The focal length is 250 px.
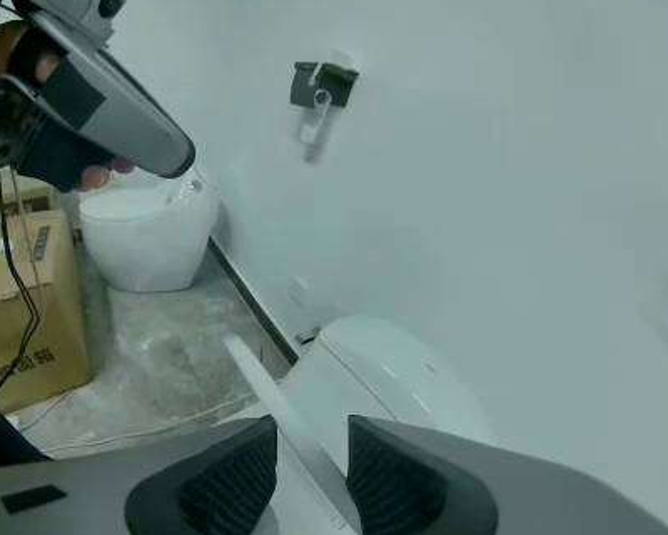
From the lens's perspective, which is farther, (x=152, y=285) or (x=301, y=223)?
(x=152, y=285)

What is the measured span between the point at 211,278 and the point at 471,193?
1342 millimetres

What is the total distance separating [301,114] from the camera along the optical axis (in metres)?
0.84

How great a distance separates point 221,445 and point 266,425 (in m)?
0.03

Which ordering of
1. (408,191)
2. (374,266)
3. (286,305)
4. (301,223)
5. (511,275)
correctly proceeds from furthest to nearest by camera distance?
(286,305), (301,223), (374,266), (408,191), (511,275)

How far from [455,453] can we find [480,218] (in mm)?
542

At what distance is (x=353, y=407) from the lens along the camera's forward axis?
1.289 ft

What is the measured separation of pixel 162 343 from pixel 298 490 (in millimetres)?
889

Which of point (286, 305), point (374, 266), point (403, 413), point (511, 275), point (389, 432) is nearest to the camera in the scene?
point (389, 432)

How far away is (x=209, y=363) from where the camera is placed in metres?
0.92

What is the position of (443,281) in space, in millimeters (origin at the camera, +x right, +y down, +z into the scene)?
(258, 30, 572)

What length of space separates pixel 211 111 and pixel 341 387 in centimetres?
169.6

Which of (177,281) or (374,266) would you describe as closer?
(374,266)

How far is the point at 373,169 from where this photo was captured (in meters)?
0.68

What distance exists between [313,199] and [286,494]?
31.93 inches

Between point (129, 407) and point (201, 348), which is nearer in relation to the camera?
point (129, 407)

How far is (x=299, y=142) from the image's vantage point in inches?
33.98

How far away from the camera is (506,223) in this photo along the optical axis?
1.523 ft

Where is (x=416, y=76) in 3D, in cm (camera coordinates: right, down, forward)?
(20.7, -47.2, 54.3)

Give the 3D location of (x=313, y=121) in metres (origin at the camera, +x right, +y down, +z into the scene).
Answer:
(-0.059, -0.457, 0.739)

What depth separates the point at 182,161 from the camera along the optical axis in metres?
0.11

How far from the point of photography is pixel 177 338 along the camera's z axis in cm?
95.8

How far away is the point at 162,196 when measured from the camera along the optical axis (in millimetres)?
1067
